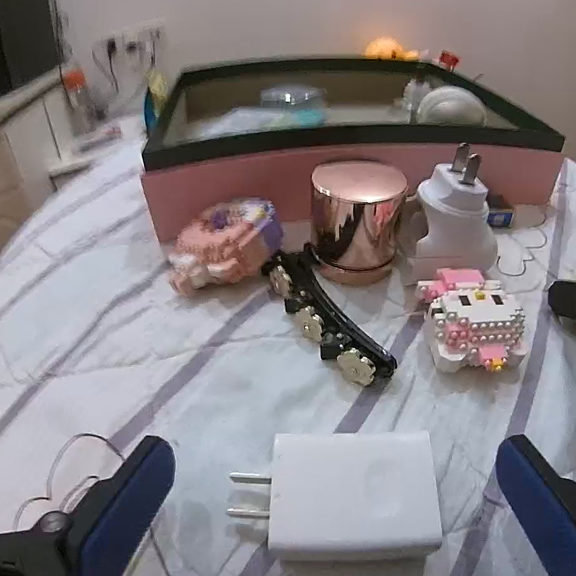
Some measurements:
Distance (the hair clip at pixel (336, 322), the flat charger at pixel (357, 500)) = 7.7 cm
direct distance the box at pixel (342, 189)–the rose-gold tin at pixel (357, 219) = 1.5 cm
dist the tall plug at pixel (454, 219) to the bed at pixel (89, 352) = 18.2 cm
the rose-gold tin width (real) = 4.2 cm
